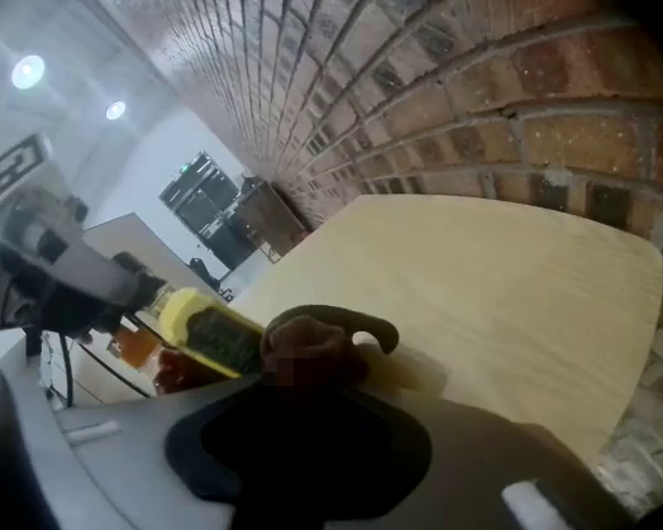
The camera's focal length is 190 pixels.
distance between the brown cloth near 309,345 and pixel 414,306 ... 13.1 cm.
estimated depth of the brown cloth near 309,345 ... 8.9 cm.
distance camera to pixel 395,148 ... 31.8 cm.
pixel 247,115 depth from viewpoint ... 81.8 cm.
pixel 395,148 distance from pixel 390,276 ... 24.1 cm.
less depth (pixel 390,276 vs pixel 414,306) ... Pixel 414,306.
